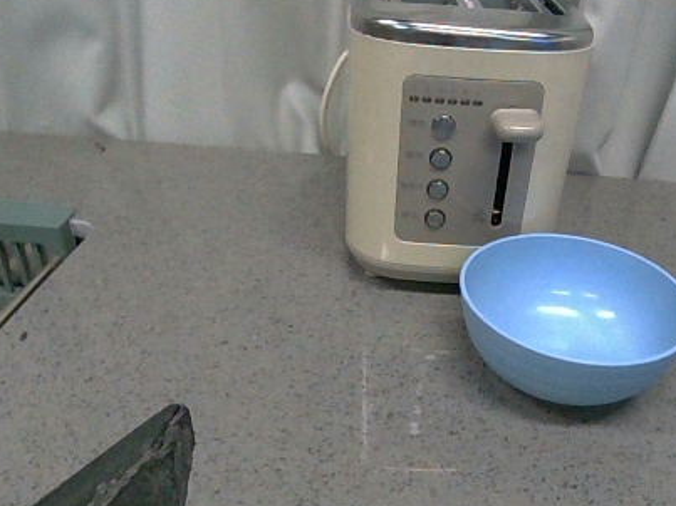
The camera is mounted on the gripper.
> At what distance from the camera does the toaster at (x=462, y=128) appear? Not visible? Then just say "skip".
0.414 m
